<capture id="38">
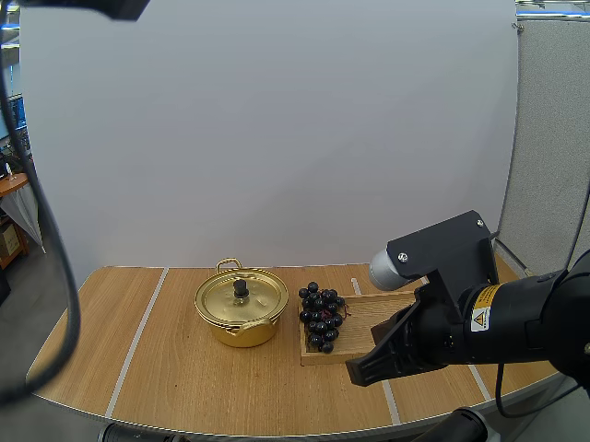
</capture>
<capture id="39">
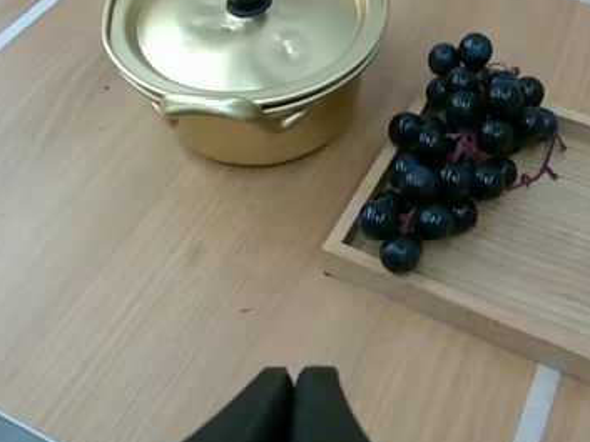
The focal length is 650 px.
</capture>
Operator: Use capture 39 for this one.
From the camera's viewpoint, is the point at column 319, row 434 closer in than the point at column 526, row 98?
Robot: Yes.
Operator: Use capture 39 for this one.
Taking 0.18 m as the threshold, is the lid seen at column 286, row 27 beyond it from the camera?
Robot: Yes.
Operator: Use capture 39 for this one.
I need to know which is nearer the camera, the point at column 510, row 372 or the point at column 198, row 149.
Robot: The point at column 510, row 372.
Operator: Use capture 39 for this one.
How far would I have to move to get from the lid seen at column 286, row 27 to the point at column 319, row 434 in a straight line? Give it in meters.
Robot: Approximately 0.325 m.
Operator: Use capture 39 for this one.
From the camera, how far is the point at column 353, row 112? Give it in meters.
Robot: Approximately 0.425 m.
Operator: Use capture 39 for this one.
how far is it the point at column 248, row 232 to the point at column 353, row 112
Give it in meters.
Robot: Approximately 0.108 m.
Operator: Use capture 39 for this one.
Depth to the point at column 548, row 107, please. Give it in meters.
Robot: Approximately 0.392 m.
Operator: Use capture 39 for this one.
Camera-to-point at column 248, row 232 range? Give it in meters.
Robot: Approximately 0.389 m.
